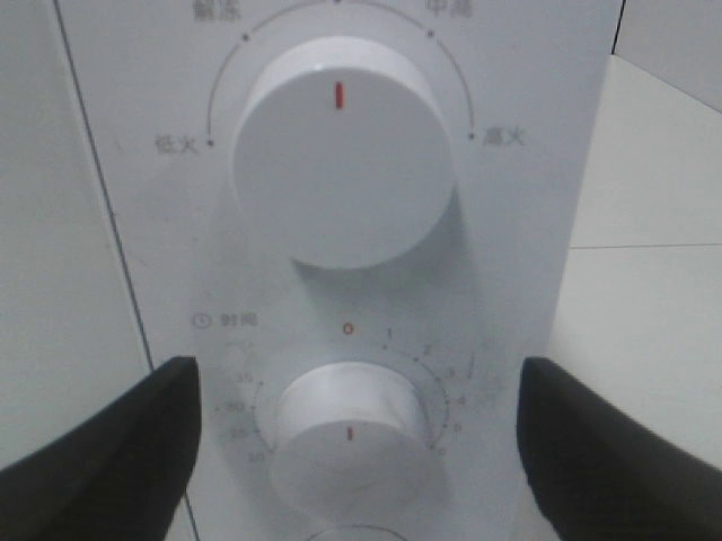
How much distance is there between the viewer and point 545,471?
0.351 feet

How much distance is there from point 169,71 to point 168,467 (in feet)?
0.225

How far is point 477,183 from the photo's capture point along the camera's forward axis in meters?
0.110

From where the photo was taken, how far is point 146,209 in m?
0.112

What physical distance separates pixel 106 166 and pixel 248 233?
0.096ft

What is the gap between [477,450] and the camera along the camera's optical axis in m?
0.149

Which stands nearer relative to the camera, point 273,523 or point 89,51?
point 89,51

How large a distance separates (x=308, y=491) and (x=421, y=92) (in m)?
0.093

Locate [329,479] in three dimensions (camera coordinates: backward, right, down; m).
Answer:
(-0.128, -0.007, 0.052)

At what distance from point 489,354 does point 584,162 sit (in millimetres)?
49

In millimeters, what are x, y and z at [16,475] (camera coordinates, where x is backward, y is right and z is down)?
(-72, -44, 29)

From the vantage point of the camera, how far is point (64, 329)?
0.417 feet

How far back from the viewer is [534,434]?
11.2cm

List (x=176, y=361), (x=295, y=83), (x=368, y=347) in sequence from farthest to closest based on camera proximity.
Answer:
1. (x=368, y=347)
2. (x=176, y=361)
3. (x=295, y=83)

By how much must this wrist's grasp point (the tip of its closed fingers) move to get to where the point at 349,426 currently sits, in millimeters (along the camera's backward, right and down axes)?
(0, -3, 7)

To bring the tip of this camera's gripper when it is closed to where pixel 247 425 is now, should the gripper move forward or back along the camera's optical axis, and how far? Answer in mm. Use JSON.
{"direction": "forward", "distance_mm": 22}

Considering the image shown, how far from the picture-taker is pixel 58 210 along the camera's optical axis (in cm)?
11.2

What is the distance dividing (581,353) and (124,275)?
27.9 cm

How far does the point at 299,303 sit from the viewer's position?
0.124 m

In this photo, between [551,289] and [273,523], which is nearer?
[551,289]

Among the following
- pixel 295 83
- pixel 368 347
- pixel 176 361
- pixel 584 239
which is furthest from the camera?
pixel 584 239

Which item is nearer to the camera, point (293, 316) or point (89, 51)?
point (89, 51)

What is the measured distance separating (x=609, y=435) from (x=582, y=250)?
1.208ft

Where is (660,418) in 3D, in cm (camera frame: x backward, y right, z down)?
(-28.4, 15.0, 8.5)

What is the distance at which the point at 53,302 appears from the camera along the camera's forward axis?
0.123 metres

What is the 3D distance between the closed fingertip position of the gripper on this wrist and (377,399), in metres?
0.006

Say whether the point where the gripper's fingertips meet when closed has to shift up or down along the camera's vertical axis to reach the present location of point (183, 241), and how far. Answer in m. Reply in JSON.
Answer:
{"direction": "up", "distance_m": 0.033}
